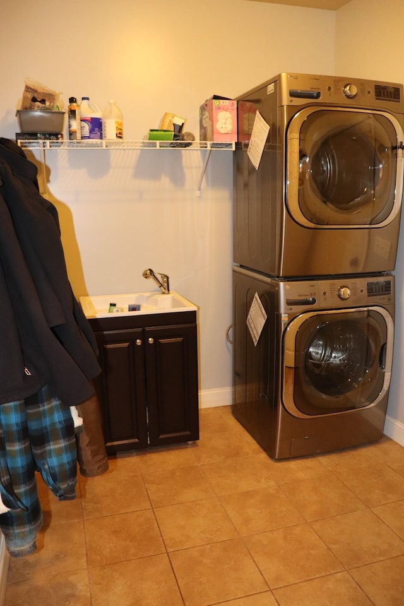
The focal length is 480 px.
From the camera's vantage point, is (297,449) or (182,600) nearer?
(182,600)

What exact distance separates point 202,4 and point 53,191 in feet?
4.33

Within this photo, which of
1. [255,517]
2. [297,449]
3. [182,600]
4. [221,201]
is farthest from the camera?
[221,201]

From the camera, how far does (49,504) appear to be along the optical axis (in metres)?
2.12

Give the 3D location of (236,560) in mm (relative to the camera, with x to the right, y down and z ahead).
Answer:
(128, 957, 1778)

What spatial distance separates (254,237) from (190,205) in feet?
1.70

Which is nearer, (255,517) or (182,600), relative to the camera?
(182,600)

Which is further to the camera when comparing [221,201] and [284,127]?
[221,201]

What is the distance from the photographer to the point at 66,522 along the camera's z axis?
1.99 meters

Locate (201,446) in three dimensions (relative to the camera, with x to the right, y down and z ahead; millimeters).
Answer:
(-2, 783, 2607)

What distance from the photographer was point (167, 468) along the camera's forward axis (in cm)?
239

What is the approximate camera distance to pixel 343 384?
2.45 meters

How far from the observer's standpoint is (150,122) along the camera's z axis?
2670mm

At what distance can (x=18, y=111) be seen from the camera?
2.21m

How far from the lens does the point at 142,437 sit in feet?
8.16

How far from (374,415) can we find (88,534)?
5.06 ft

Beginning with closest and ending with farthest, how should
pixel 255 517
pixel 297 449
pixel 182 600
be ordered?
pixel 182 600 → pixel 255 517 → pixel 297 449

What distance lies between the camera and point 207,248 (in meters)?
2.91

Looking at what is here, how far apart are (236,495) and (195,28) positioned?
2456mm

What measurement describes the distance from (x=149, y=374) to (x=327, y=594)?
1.23m

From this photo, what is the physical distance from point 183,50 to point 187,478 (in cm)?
228

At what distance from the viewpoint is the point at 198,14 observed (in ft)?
8.68

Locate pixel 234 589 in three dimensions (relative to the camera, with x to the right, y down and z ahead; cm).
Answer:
(11, 99, 165)
